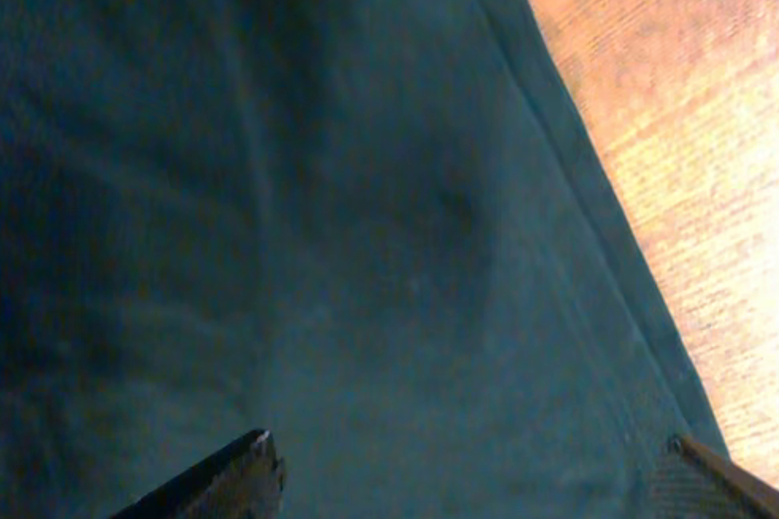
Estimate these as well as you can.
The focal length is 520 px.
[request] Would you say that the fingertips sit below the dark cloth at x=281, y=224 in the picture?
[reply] Yes
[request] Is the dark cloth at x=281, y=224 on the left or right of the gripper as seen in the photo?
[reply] Left
